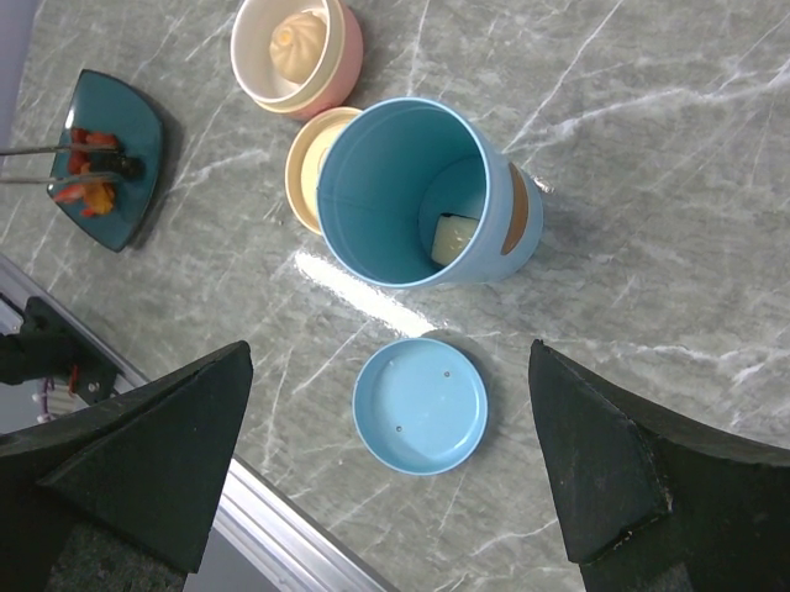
Estimate how much forward motion is left before the fingertips come level with the blue lid. Report lengths in inches. Answer in JSON.

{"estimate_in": 4.5}

Project the fingertip-to-beige ball vector onto the approach axis: how long is it in inches? Answer in JSON.

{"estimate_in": 14.0}

L/R offset to the beige ball from the tips in inches? Answer in JSON. Use signs: + is left.

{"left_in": 3.4}

